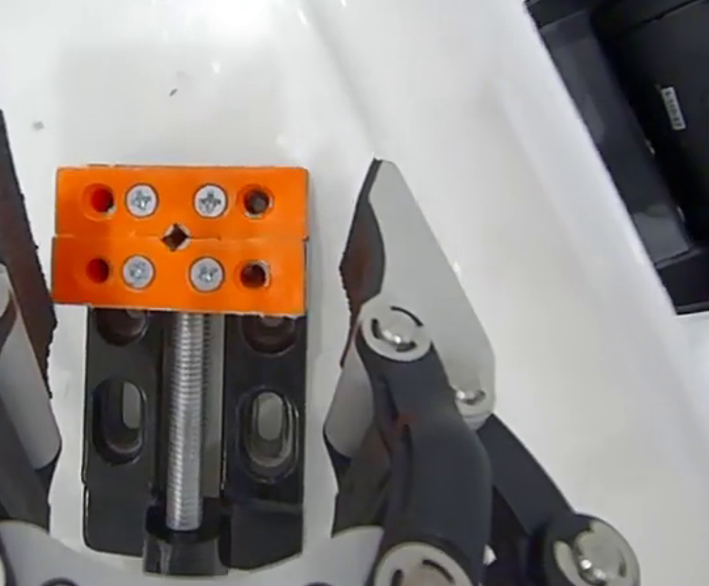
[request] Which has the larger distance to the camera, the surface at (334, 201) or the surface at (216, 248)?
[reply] the surface at (334, 201)
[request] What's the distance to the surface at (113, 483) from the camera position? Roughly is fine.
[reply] approx. 15 centimetres
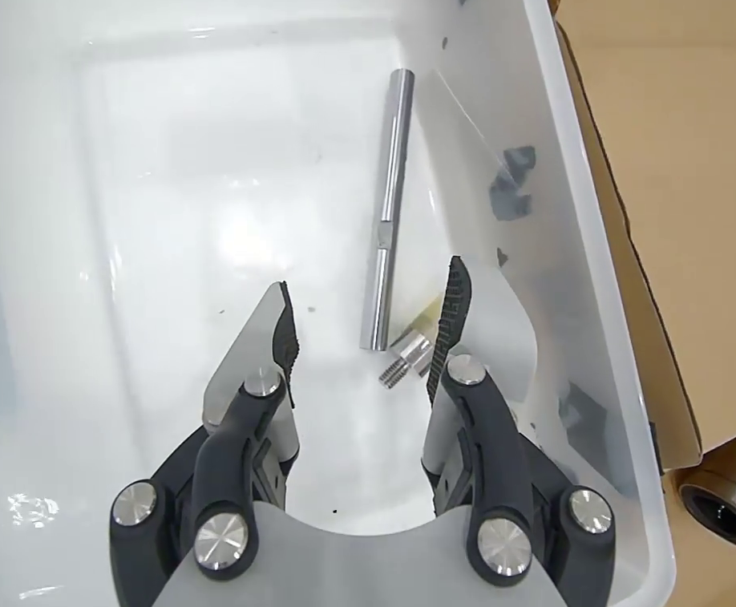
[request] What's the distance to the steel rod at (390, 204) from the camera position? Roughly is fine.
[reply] approx. 20 centimetres
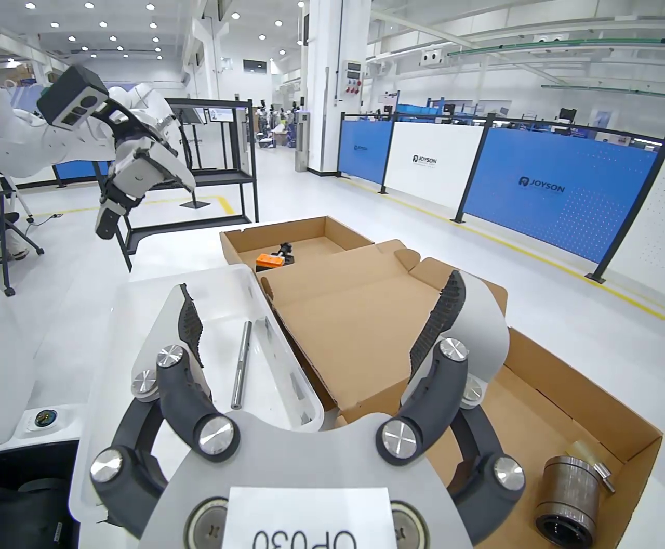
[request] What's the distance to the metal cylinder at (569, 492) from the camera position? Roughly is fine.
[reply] approx. 21 centimetres
